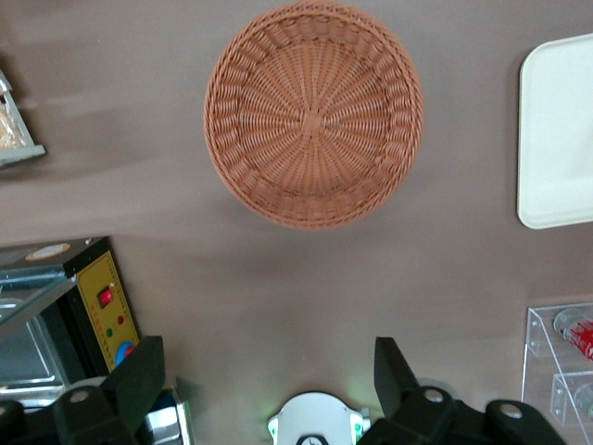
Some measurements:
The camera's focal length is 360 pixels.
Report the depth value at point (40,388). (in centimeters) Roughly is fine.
~52 centimeters
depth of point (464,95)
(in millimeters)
~506 millimeters
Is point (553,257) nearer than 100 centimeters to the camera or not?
Yep
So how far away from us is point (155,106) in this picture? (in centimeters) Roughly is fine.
~53 centimeters
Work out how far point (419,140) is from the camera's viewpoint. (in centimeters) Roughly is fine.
~47 centimeters
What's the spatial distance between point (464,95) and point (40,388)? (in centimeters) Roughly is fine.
~75 centimeters
